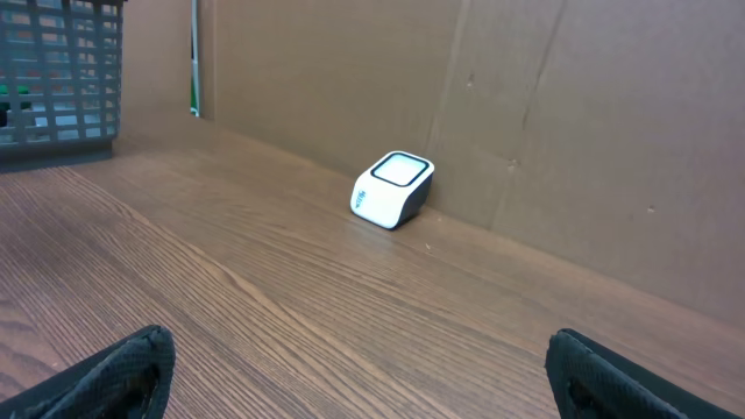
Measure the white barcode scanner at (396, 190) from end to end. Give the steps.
True size: about 11.2 cm
Edge pixels: (361, 175), (424, 202)
Size in pixels = sqrt((424 - 361)^2 + (202 - 175)^2) = 69 px
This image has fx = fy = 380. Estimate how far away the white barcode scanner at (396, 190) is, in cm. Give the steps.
Depth = focal length * true size / size in pixels = 380 * 11.2 / 69 = 61.7 cm
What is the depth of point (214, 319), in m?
0.351
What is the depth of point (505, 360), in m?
0.364
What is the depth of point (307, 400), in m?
0.290
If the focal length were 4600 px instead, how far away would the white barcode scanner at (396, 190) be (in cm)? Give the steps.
Depth = focal length * true size / size in pixels = 4600 * 11.2 / 69 = 746.7 cm
